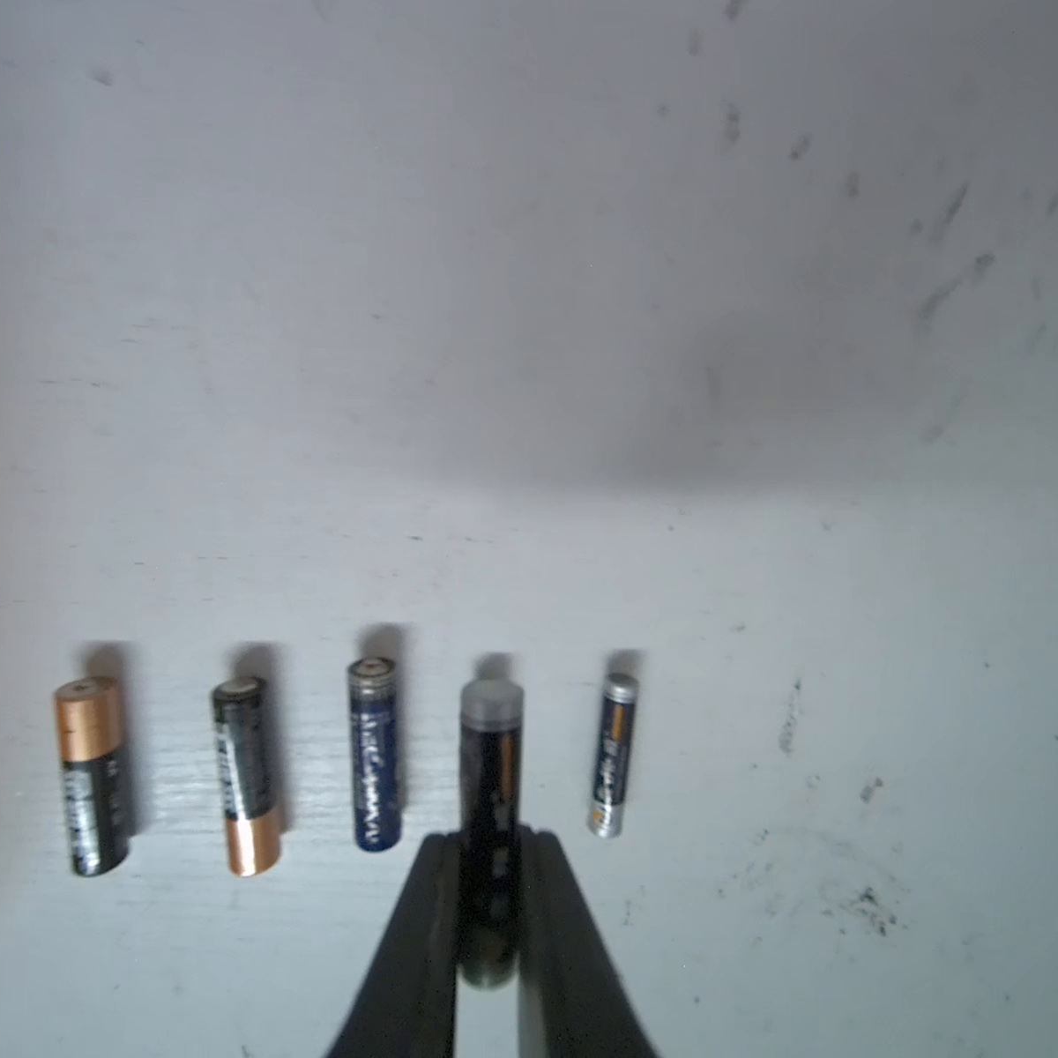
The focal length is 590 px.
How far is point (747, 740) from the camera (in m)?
0.170
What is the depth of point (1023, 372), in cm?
15.6
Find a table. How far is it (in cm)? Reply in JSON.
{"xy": [825, 550], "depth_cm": 16.2}
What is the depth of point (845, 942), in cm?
18.2
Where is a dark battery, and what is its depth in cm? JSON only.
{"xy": [489, 760], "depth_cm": 8.5}
